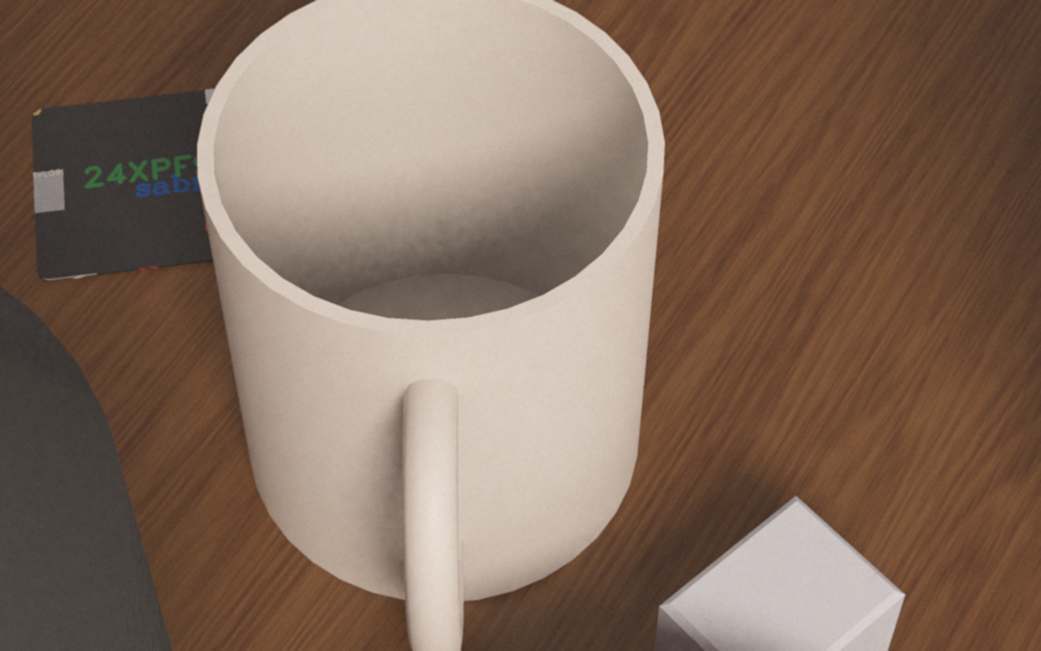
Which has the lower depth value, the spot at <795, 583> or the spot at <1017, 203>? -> the spot at <795, 583>
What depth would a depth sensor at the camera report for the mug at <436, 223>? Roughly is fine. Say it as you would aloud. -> four hundred ninety-one millimetres
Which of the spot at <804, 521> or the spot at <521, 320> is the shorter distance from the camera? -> the spot at <521, 320>
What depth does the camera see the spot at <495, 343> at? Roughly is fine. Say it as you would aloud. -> three hundred eighty-six millimetres
